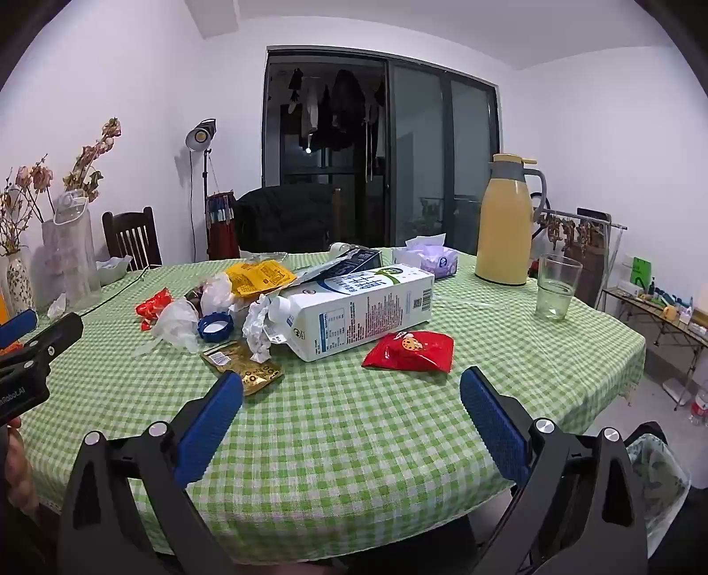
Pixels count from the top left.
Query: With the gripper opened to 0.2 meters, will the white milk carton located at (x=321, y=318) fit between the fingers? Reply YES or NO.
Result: YES
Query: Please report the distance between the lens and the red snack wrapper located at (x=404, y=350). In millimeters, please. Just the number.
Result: 284
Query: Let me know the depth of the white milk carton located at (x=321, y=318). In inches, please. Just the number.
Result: 11.5
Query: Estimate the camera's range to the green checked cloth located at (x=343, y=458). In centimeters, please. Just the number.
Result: 17.8
